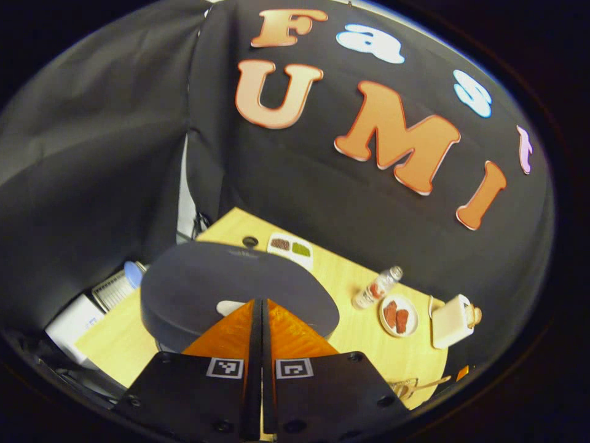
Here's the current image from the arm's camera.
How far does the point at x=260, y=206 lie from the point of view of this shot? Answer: Looks like 0.867 m.
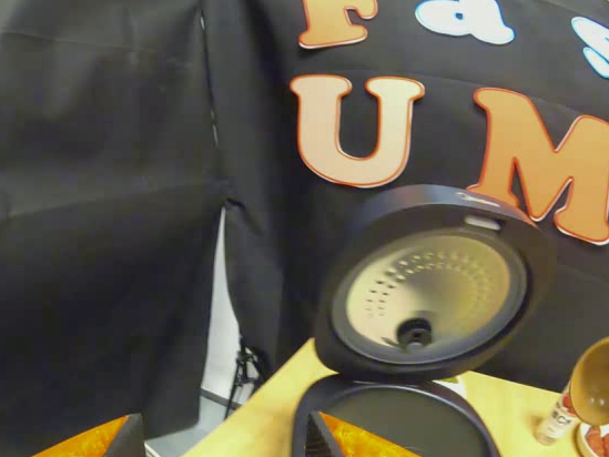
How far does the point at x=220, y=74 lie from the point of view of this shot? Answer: Looks like 0.965 m.
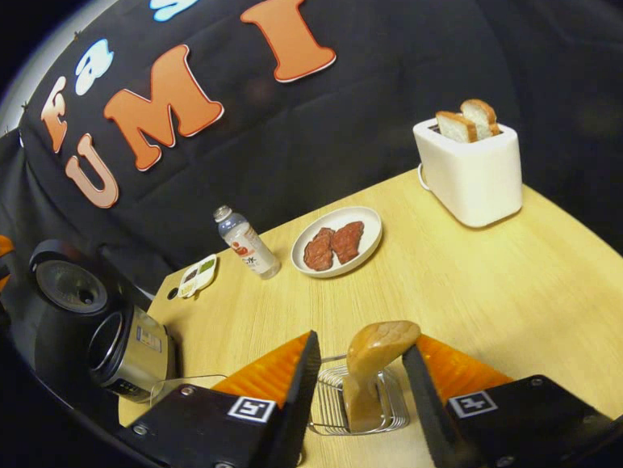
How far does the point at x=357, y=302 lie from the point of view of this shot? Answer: Looks like 0.390 m.
